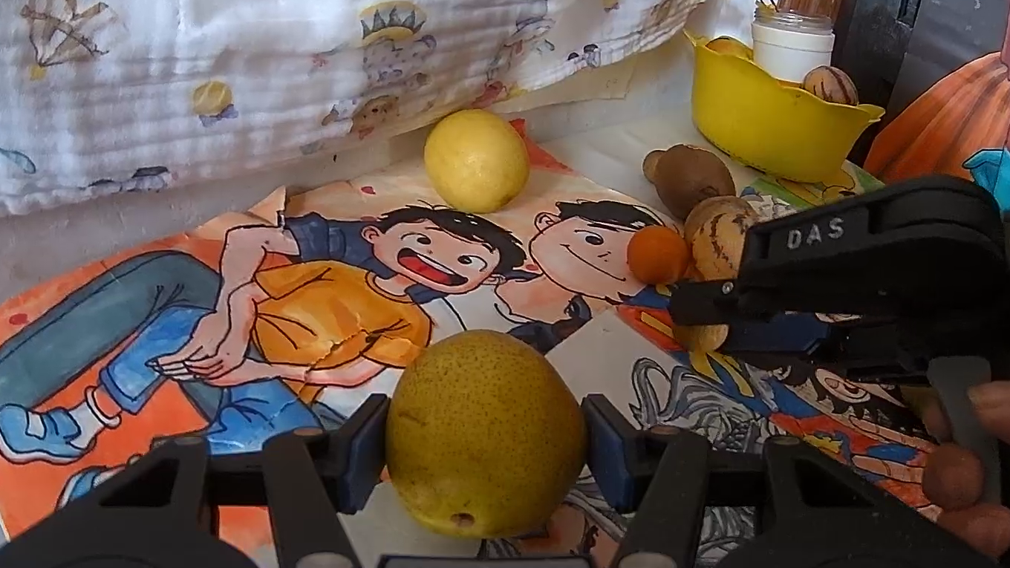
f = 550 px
**If the wrist rolled 180 degrees so the camera is upside down, would the lemon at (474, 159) show up to the right or left of the white jar?**
Right.

**Working up from the photo's lower edge, would the white jar be met later than the lemon?**
Yes.

**If this photo were cropped to just its left half, would most of the white jar survive the crop?**
No.

